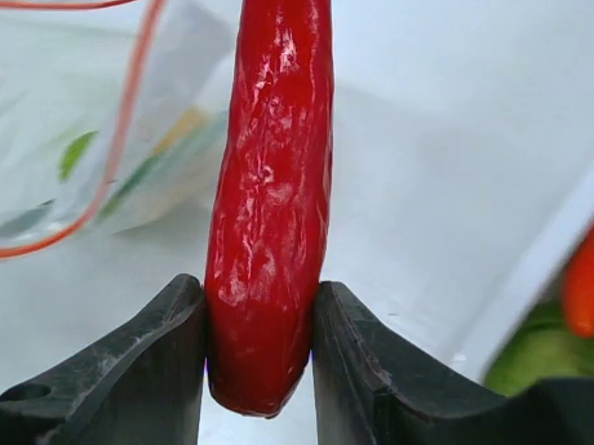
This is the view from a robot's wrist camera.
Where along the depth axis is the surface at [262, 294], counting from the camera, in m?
The camera is 0.125 meters from the surface at [262, 294].
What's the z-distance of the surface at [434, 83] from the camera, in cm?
Close to 45.7 centimeters.
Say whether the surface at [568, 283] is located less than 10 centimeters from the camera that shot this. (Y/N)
N
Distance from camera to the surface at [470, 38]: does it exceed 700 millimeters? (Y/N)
N
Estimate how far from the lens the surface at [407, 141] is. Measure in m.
Around 0.446 meters.
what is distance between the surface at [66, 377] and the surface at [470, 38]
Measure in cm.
Close to 45.9 centimeters.
